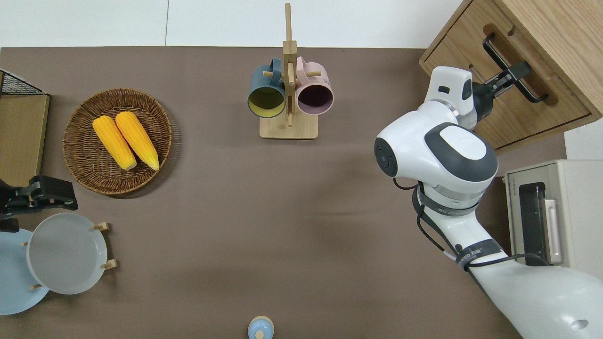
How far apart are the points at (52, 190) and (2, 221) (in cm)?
12.8
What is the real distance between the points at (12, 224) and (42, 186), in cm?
14.1
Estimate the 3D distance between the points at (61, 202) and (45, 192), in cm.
5.2
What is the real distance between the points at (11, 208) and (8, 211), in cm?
0.5
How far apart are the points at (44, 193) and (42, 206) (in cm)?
4.1
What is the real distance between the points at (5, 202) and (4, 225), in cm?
12.1
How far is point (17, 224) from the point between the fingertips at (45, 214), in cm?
4.2
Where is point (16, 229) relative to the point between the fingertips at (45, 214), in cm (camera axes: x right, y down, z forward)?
-3.6, 2.1, -1.1
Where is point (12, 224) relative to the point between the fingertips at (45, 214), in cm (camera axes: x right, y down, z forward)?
-3.9, 1.3, -1.6
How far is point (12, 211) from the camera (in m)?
0.429
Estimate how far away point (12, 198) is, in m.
0.416
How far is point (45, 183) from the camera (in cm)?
43.6
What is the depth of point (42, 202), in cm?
46.0
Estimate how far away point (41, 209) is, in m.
0.457
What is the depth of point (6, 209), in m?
0.427
